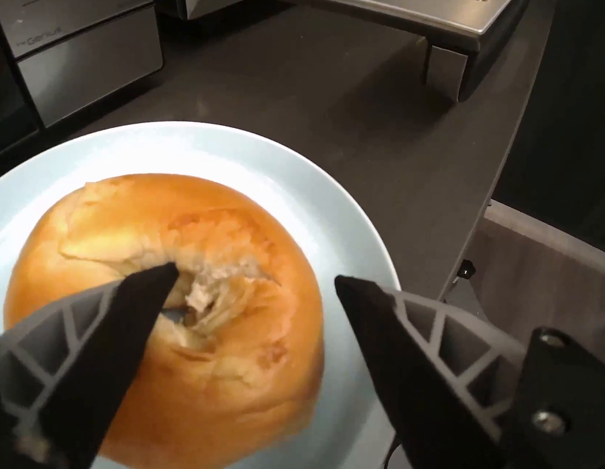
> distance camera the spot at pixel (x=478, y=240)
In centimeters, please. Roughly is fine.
126 centimeters
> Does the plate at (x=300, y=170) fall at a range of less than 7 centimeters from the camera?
no
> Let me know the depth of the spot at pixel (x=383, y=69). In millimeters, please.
255 millimeters
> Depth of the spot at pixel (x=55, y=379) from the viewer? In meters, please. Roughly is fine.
0.06 meters
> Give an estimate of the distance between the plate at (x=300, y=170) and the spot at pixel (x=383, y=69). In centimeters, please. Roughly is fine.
15 centimeters
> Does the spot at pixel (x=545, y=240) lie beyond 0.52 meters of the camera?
yes
